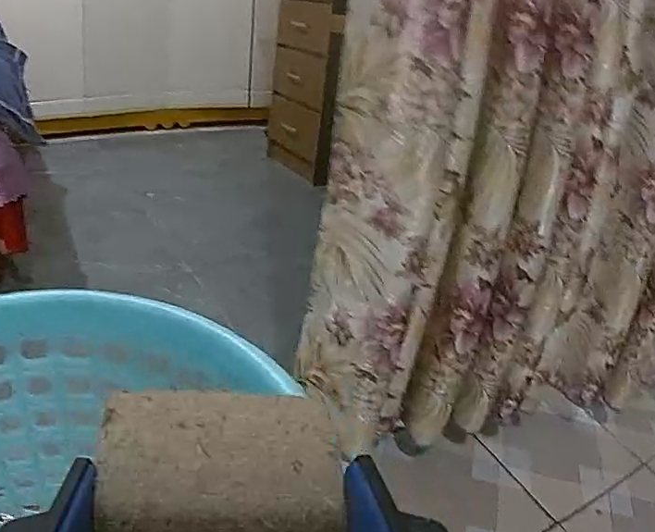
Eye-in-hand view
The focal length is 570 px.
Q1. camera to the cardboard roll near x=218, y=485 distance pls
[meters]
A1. 0.111 meters

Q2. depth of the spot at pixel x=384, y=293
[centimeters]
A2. 67.9 centimeters

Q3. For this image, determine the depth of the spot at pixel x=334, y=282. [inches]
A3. 28.2 inches

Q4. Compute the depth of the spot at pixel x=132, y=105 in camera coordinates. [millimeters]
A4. 2441 millimeters

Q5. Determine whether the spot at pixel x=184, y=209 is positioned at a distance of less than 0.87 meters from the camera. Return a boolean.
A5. false

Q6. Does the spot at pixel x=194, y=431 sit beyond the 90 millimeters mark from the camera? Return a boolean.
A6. true

